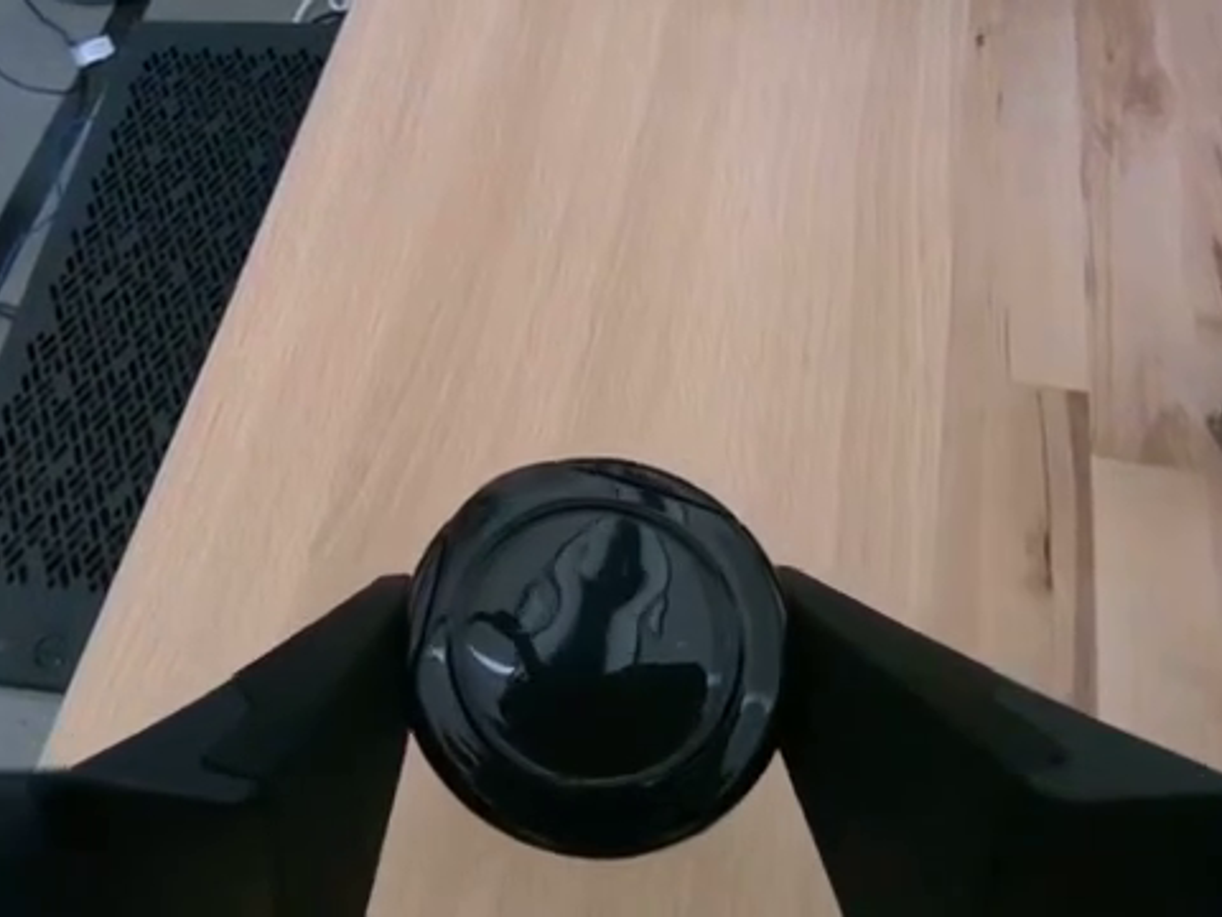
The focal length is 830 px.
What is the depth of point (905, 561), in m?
0.194
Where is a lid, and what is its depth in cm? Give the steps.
Pixel: (467, 668)
Edges: (586, 854), (605, 462)
Apparent size = sqrt((605 - 586)^2 + (854 - 462)^2) = 392 px
Real size ≈ 4.1 cm
Distance = focal length * real size / apparent size = 830 * 4.1 / 392 = 8.7 cm
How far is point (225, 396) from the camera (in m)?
0.225
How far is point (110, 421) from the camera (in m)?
0.606
